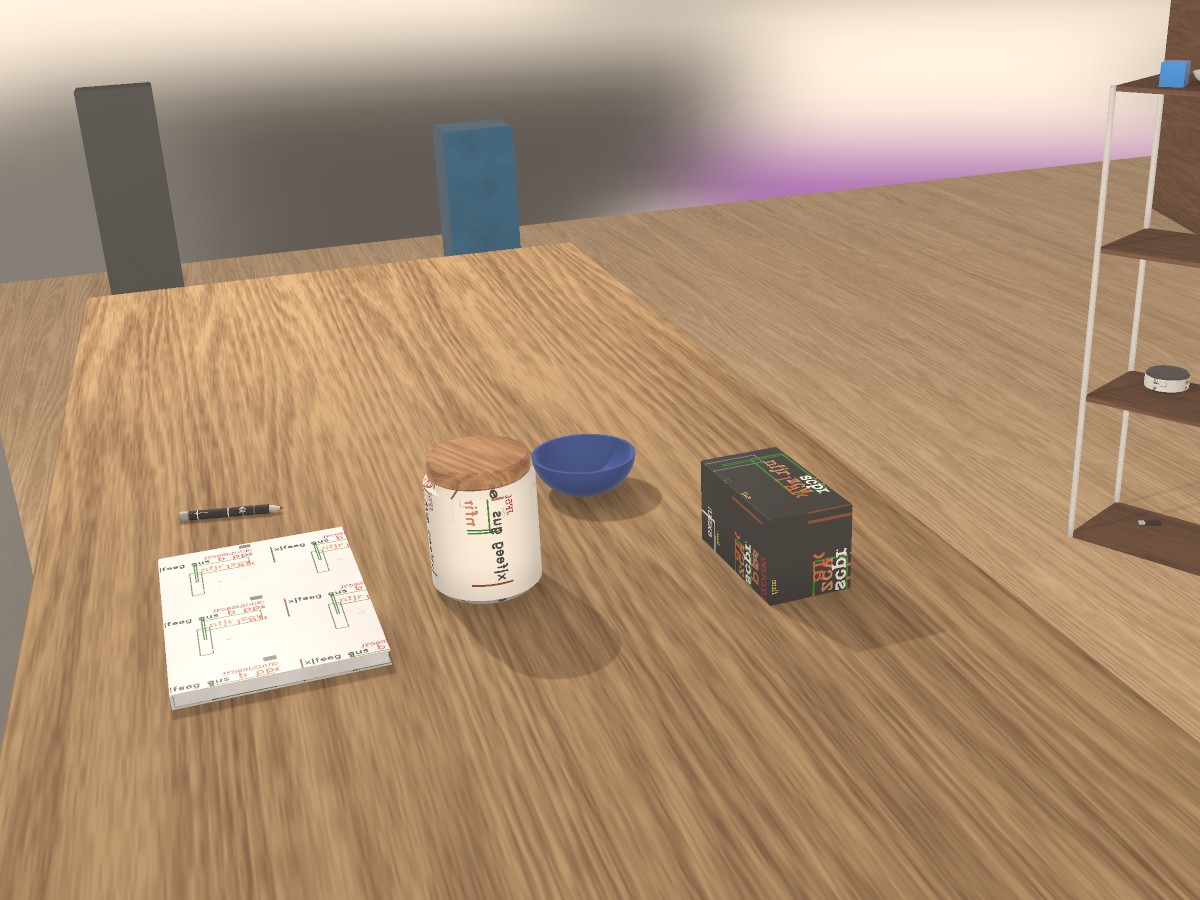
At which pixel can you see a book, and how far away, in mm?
[266, 617], 1034 mm

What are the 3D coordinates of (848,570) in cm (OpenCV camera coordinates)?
(19.3, 9.4, 105.4)

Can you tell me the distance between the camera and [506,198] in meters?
2.99

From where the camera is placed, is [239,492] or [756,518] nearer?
[756,518]

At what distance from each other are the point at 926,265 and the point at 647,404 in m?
3.67

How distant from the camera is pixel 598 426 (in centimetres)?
140.8

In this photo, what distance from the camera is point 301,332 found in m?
1.77

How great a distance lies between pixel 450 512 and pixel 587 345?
2.172ft

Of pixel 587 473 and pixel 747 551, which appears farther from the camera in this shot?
pixel 587 473

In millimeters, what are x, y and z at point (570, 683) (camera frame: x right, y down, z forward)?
(-21, 164, 951)

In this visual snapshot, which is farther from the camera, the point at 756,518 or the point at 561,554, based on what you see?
the point at 561,554

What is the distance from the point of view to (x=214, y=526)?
4.006 feet

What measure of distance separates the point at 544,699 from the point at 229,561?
341mm

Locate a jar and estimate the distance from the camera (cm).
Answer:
(482, 519), 103.0 cm

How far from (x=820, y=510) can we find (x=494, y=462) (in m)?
0.25

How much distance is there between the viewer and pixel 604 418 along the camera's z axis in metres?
1.43

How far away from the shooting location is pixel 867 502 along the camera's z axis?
1.21 m

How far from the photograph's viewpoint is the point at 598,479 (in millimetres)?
1211

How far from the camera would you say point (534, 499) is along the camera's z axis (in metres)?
1.06
